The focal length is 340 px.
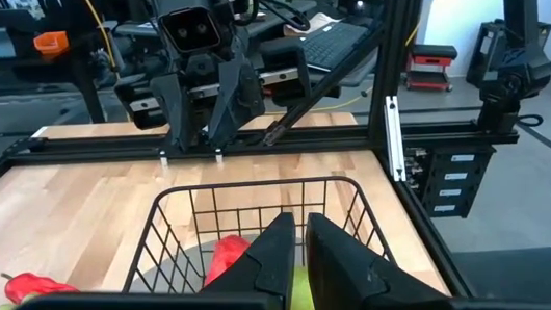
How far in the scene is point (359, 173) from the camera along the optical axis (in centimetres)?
61.9

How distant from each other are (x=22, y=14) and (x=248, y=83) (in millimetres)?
1681

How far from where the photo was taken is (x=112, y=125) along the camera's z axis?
0.794 m

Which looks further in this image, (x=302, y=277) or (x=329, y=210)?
(x=329, y=210)

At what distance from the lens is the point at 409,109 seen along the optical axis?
2483mm

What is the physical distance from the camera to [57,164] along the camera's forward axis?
67.7 cm

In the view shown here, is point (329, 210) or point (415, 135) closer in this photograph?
point (329, 210)

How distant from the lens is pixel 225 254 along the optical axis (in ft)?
1.137

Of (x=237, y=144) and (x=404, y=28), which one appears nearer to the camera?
(x=404, y=28)

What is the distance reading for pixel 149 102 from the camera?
0.330 m

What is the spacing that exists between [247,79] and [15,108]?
11.844 ft

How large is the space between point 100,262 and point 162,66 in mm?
304

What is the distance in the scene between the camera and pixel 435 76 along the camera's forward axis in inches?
115.74

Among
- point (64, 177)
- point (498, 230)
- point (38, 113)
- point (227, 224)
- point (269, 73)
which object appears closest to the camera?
point (269, 73)

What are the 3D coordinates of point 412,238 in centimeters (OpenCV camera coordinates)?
(19.4, 11.9, 47.3)

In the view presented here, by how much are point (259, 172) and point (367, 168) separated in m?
0.203

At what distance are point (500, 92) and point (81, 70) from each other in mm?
1670

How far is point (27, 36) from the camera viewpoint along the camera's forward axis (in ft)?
4.897

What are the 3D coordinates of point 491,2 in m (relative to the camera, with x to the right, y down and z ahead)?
(1.694, -1.194, 2.702)

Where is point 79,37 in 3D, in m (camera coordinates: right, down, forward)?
(-0.905, -0.540, 1.555)

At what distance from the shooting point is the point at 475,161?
2.180ft

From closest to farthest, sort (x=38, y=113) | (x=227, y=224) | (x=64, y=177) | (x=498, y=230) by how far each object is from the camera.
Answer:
(x=227, y=224), (x=64, y=177), (x=498, y=230), (x=38, y=113)

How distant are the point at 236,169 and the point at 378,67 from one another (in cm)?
31.7
